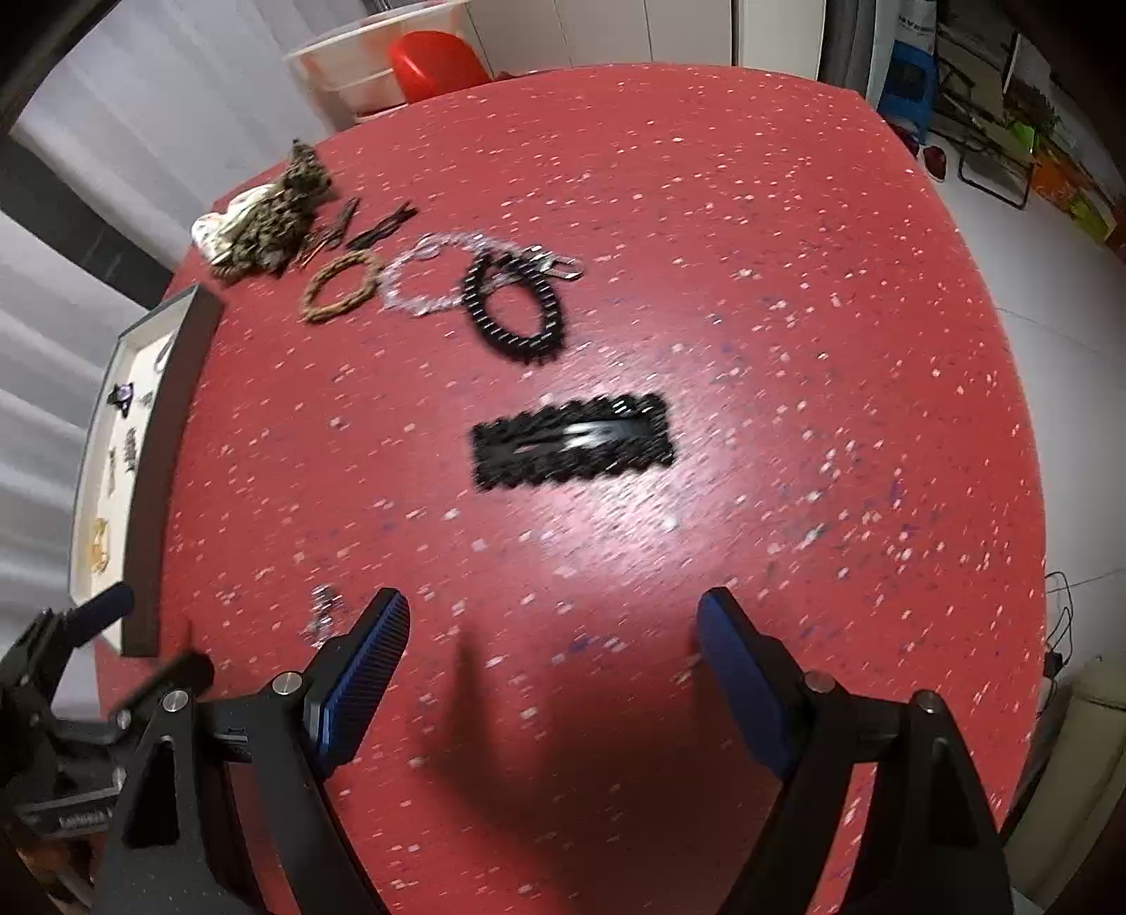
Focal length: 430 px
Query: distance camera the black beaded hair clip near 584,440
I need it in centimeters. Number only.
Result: 16.2
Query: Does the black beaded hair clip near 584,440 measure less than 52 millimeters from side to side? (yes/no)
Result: Yes
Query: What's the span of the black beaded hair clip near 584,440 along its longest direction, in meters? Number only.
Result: 0.077
